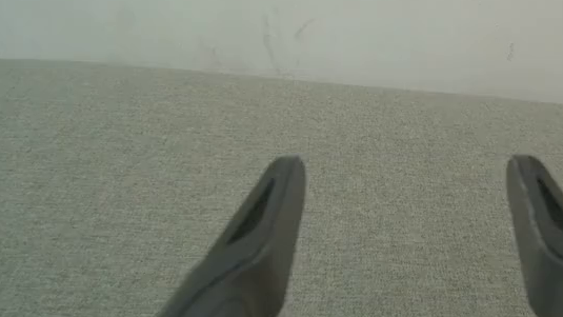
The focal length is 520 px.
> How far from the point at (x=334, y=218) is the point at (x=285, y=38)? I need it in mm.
330 mm
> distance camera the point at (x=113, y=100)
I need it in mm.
401 mm
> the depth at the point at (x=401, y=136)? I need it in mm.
345 mm
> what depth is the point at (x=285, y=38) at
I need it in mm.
564 mm
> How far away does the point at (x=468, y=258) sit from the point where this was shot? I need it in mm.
245 mm
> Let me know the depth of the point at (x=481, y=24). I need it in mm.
512 mm
